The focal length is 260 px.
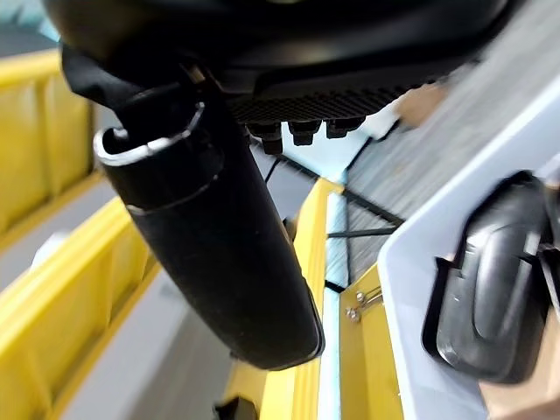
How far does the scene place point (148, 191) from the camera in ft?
0.181

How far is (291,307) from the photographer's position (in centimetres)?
8.2

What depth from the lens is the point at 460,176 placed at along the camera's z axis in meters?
0.395

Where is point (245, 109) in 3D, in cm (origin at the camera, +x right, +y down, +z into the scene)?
(-0.8, -2.7, 6.7)

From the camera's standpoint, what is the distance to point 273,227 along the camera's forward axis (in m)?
0.072

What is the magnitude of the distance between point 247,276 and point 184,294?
0.020 meters

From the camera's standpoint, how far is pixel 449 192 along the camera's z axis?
0.407 m

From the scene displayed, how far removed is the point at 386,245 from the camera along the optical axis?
0.477 m

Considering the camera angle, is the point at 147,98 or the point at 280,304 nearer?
the point at 147,98

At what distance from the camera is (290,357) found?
3.66 inches

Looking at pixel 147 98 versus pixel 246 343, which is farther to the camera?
pixel 246 343

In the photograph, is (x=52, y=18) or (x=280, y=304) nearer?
(x=52, y=18)

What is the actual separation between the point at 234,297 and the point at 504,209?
0.433 meters

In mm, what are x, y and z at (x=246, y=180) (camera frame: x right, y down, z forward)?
(-8, -9, 64)

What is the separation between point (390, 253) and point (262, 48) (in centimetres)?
47.3

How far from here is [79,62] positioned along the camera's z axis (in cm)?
5.0

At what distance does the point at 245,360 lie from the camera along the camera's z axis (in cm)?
9.1

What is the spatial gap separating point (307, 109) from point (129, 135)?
41 millimetres

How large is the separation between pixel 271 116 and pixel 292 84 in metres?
0.017

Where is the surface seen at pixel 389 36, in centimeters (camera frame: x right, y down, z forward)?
(2.0, -3.2, 4.7)
